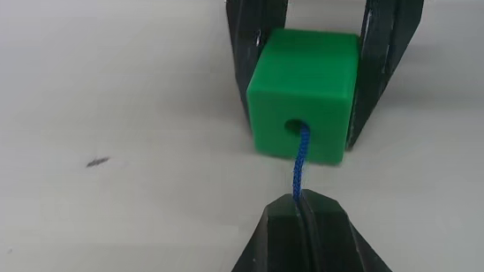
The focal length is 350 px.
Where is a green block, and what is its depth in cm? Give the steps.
Pixel: (305, 77)
Opposite edges: (249, 84), (352, 101)
Apparent span = √((352 − 249)² + (101 − 84)²) = 104 px
Real span ≈ 3.0 cm
Distance from the camera = focal length × real span / apparent span = 350 × 3.0 / 104 = 10.1 cm
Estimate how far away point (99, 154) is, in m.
0.130
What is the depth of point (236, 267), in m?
0.069
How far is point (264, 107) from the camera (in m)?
0.105
